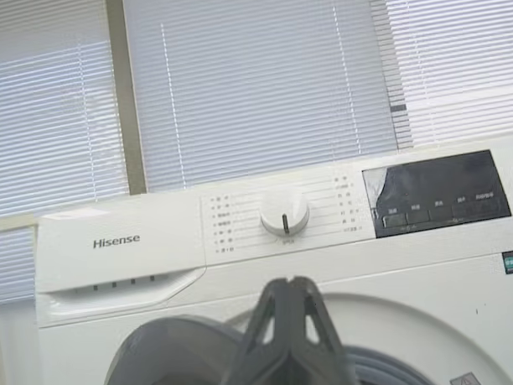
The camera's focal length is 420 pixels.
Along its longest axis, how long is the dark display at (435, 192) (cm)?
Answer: 14.3 cm.
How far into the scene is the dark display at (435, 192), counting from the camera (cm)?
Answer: 45.3 cm.
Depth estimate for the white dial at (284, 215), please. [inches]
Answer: 17.3 in.
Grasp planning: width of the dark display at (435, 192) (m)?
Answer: 0.079 m.
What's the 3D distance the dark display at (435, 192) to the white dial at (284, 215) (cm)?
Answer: 16.6 cm.
